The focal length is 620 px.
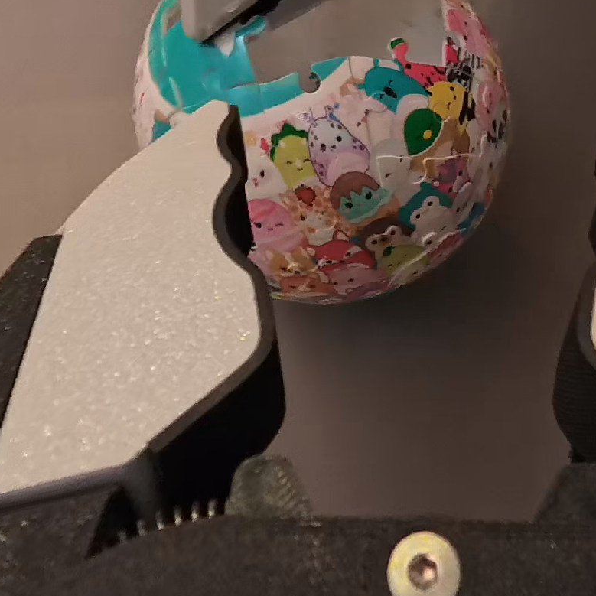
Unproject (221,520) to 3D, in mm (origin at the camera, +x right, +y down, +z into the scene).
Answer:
(-5, 17, 61)

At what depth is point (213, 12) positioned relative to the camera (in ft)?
0.505

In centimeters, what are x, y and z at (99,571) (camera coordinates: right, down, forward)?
(-1.4, 2.0, 6.1)

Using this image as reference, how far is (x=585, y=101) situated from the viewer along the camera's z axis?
0.284 meters

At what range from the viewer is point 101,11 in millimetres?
310

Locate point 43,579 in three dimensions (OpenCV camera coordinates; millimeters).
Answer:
(-20, 22, 65)

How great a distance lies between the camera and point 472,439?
26.4cm

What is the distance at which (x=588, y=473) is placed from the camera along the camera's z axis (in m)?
0.061

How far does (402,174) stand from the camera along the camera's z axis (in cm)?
16.7

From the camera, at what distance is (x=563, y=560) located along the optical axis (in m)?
0.054

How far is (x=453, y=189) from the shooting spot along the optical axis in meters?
0.176

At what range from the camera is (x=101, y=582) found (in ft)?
0.197
